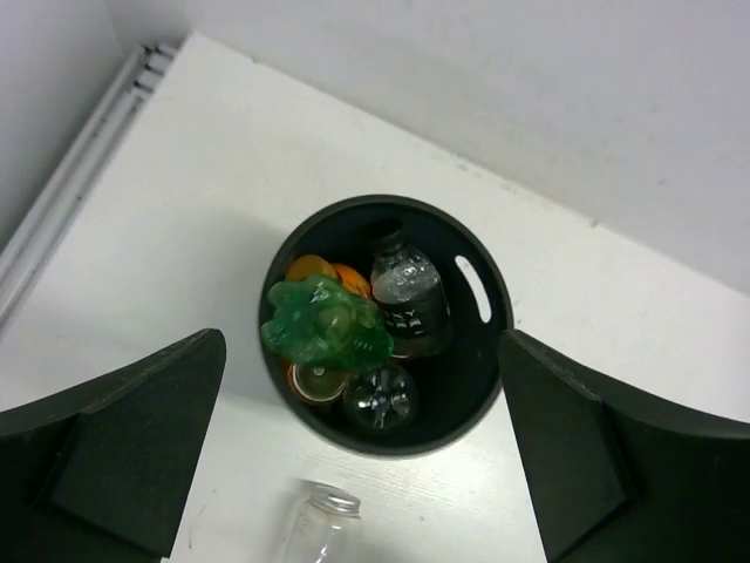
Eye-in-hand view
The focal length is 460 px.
Operator: Find the depth of the green bottle @ column 324, row 325. Report lengths in cm. Digits only.
Robot: 28.1
Operator: 3 cm wide hole, the green bottle @ column 324, row 325 pass or not
Robot: No.
